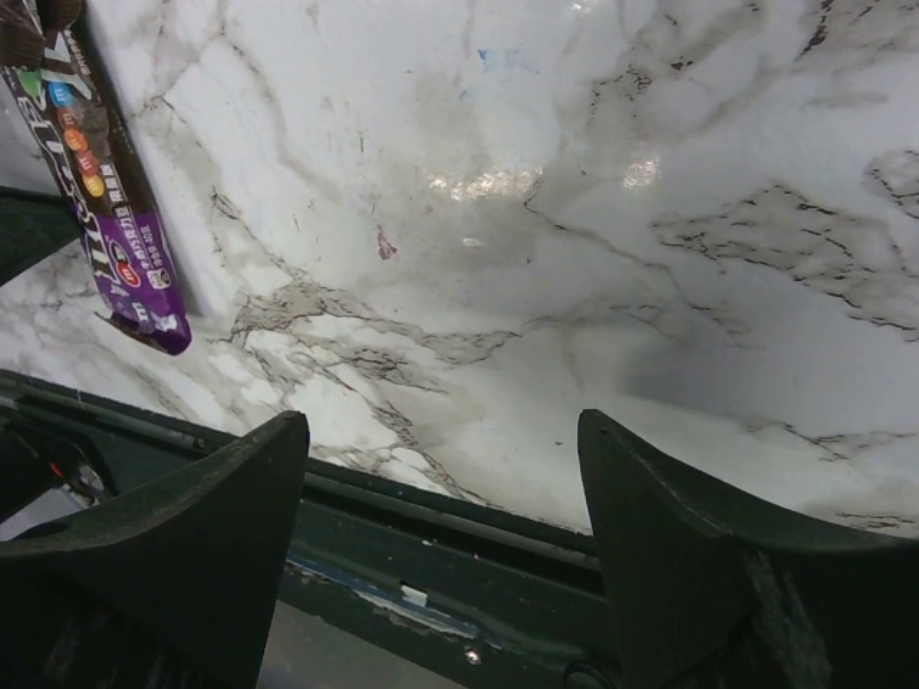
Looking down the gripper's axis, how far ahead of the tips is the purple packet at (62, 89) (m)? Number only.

0.107

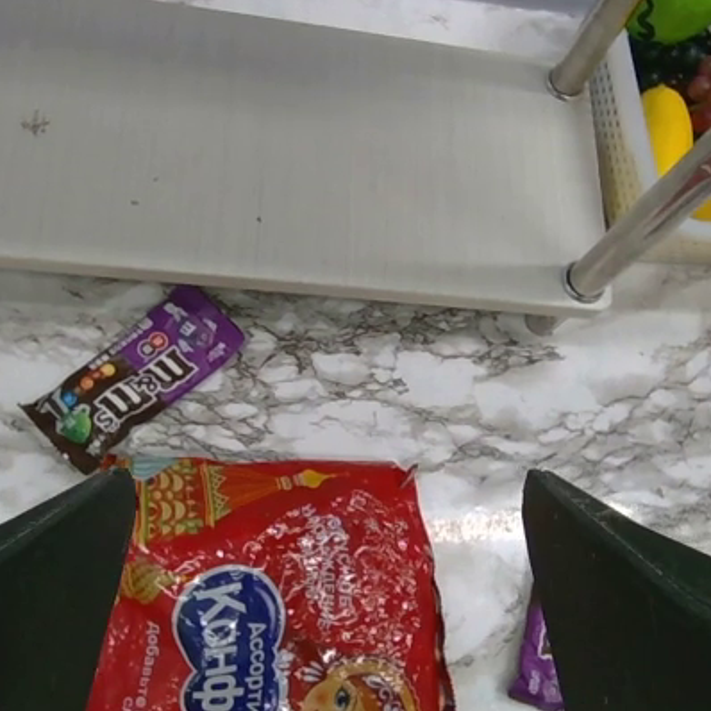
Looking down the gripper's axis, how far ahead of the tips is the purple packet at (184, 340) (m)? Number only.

0.240

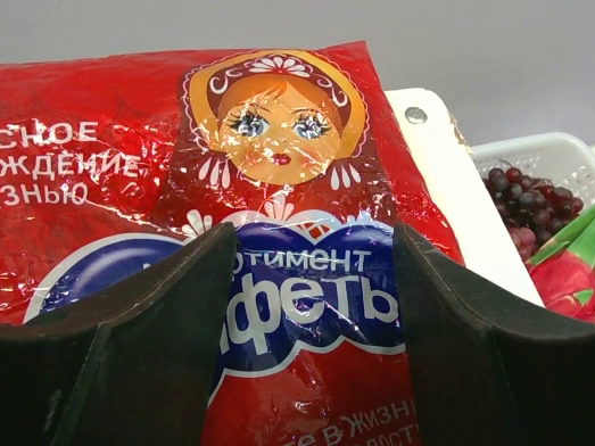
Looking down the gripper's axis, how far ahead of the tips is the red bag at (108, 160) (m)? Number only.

0.019

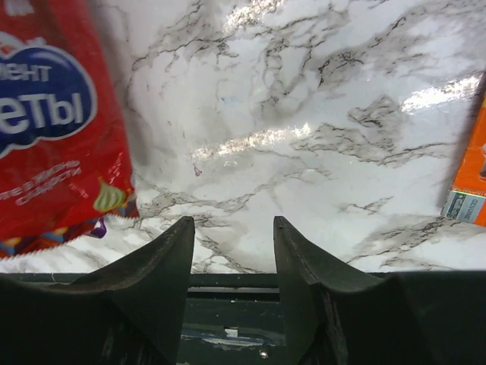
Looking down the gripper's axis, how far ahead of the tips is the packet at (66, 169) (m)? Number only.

0.044

